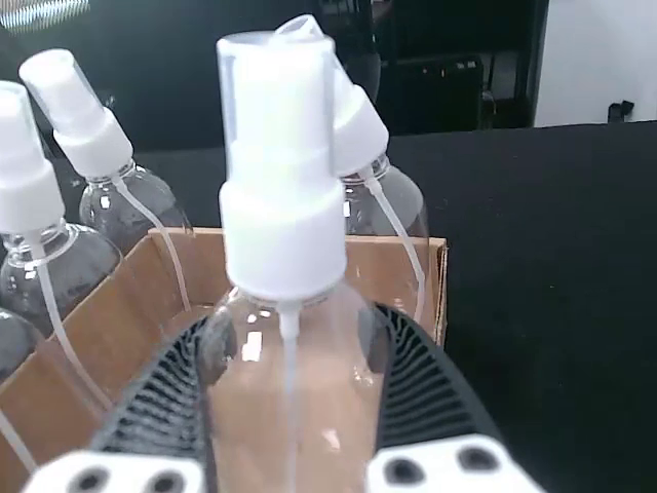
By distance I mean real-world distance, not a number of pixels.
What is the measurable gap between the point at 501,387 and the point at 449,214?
131 millimetres

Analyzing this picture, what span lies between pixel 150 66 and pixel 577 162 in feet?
2.10

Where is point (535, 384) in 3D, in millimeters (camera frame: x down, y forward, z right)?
(62, 204, 93)

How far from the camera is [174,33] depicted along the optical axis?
2.264ft

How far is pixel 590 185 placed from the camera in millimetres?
301

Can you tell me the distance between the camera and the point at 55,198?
15.5 centimetres

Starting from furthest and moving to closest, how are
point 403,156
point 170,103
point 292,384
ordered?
1. point 170,103
2. point 403,156
3. point 292,384

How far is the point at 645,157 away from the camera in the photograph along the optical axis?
313 mm

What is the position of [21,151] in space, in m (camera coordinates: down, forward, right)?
(-0.028, 0.143, -0.092)

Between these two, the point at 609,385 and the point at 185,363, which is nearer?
the point at 185,363

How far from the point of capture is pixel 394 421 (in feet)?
0.29

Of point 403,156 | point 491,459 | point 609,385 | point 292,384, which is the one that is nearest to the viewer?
point 491,459

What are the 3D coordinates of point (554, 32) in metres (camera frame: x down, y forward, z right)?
(-0.624, 1.390, 0.693)

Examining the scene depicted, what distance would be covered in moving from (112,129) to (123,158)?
0.01 meters

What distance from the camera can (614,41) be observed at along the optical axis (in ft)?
4.38

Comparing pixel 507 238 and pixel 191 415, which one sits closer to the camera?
pixel 191 415

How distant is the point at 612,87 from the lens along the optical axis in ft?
4.61

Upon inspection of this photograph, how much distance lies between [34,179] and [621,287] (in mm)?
259

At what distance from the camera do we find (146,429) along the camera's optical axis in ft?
0.29

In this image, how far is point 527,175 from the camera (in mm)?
323

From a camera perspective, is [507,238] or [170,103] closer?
[507,238]

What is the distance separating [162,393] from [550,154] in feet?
1.06
